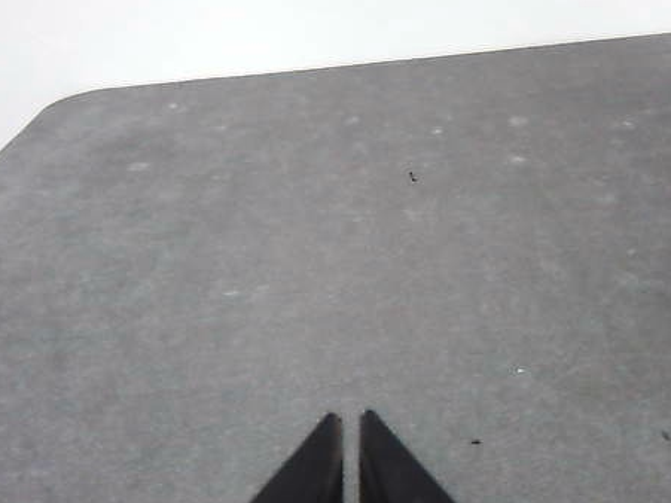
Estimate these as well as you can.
The spot at (575, 259): how much farther than the spot at (152, 417)? Answer in m. Tell me briefly.
Relative to the spot at (152, 417), the spot at (575, 259) is further back by 0.072 meters.
The spot at (563, 81): how much farther than the spot at (197, 392)? Answer in m. Tell me briefly.
Relative to the spot at (197, 392), the spot at (563, 81) is further back by 0.306 meters.
The spot at (554, 174): how much farther than the spot at (317, 311)? Answer in m. Tell me briefly.
Relative to the spot at (317, 311), the spot at (554, 174) is further back by 0.107 meters.
What depth does the camera see the spot at (522, 95) at? Answer in m. Tell me briefly.
Measured from the camera, the spot at (522, 95) is 0.592 meters away.
